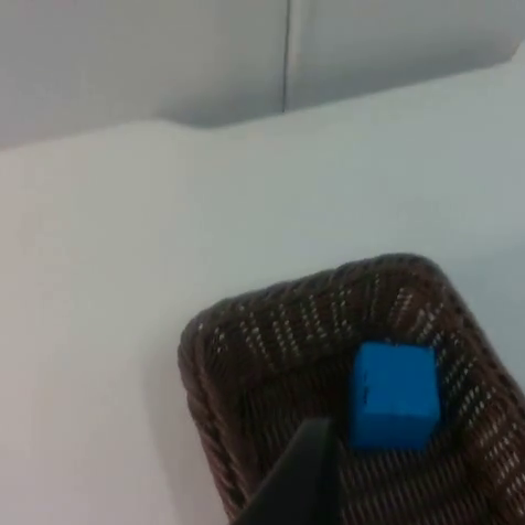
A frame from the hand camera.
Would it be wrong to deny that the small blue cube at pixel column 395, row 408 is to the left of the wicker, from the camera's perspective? no
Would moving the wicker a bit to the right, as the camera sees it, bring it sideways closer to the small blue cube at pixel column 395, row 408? yes
